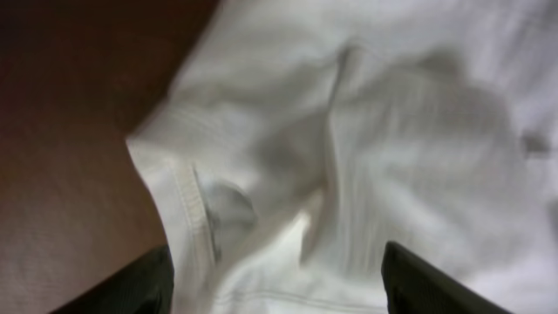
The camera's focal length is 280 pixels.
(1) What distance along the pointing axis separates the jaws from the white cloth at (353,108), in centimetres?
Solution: Still 5.8 cm.
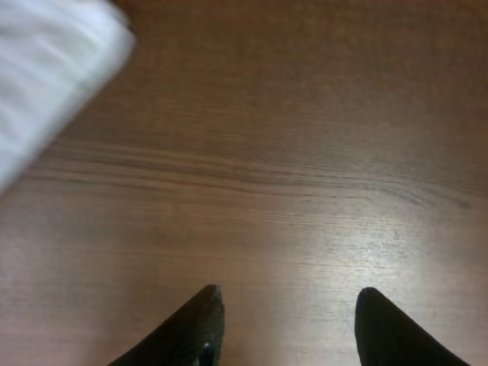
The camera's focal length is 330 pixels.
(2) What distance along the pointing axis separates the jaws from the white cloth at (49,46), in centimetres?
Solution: Still 18.0 cm.
